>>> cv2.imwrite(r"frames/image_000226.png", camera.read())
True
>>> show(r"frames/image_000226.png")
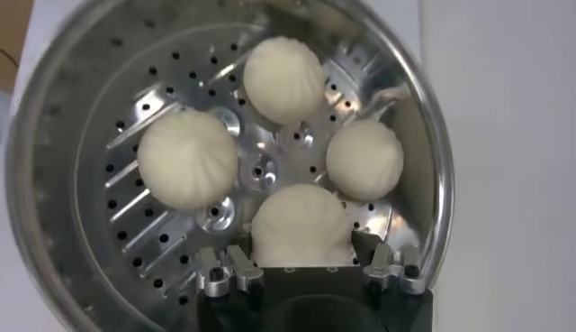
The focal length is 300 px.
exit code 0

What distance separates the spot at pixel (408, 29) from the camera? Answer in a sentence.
The z-distance from the camera to the spot at pixel (408, 29) is 54.6 centimetres.
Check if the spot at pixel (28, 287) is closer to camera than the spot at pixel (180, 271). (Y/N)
N
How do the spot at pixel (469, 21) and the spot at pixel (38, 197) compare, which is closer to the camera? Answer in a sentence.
Looking at the spot at pixel (469, 21) and the spot at pixel (38, 197), what sits nearer the lens is the spot at pixel (38, 197).
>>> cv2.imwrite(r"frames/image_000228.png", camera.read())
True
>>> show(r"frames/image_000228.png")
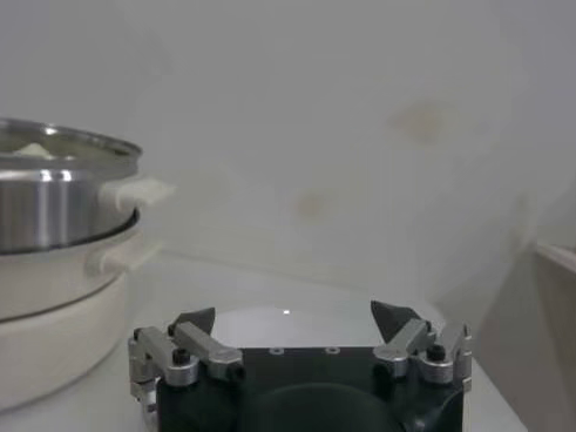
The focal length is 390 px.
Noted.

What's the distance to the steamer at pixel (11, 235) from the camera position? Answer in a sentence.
The distance from the camera to the steamer at pixel (11, 235) is 27.7 centimetres.
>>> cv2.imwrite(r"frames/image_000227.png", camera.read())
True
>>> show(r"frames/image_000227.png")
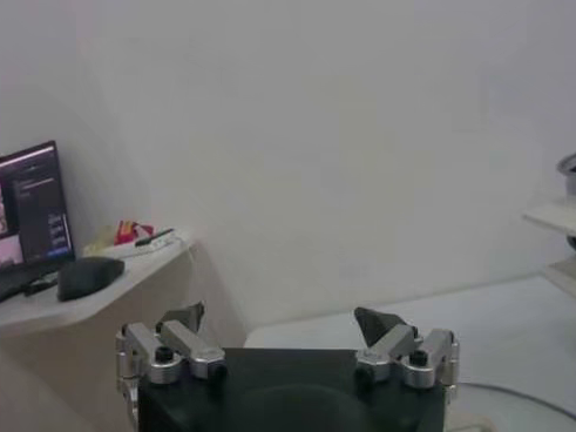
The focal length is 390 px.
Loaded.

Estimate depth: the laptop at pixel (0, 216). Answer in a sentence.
The camera's distance to the laptop at pixel (0, 216) comes out to 75.0 centimetres.
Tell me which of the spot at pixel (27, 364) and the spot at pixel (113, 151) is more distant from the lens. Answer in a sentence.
Of the spot at pixel (27, 364) and the spot at pixel (113, 151), the one with the larger depth is the spot at pixel (27, 364).
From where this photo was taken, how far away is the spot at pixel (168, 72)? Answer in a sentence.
The camera sees the spot at pixel (168, 72) at a depth of 68.3 centimetres.
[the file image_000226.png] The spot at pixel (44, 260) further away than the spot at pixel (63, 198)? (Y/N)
N
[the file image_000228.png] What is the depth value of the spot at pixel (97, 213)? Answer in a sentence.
The camera sees the spot at pixel (97, 213) at a depth of 33.2 centimetres.
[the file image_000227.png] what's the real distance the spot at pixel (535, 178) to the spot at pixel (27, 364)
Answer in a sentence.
The distance separating the spot at pixel (535, 178) and the spot at pixel (27, 364) is roughly 108.7 centimetres.
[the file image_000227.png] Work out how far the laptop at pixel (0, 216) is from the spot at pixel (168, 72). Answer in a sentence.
The 3D distance between the laptop at pixel (0, 216) and the spot at pixel (168, 72) comes to 45.9 centimetres.
